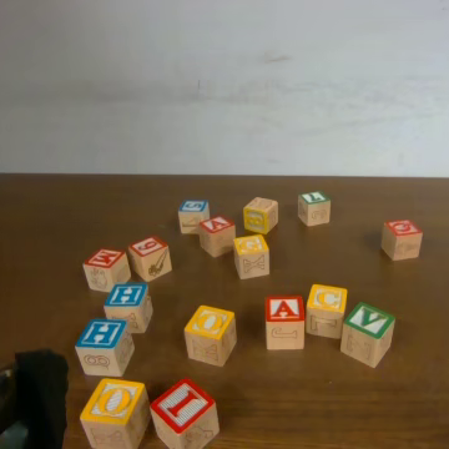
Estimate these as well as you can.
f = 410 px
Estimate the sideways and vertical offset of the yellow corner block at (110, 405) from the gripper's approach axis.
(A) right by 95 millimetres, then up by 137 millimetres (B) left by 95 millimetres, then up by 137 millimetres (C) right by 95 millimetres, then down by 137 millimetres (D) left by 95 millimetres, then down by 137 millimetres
(D) left by 95 millimetres, then down by 137 millimetres
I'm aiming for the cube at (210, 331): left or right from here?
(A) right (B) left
(B) left
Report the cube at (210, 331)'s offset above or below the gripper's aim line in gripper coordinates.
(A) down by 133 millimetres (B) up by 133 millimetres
(A) down by 133 millimetres
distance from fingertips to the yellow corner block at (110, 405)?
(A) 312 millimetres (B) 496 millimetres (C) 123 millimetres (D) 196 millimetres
(D) 196 millimetres
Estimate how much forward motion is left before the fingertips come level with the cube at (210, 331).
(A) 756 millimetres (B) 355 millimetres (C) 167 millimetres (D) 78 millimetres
(C) 167 millimetres
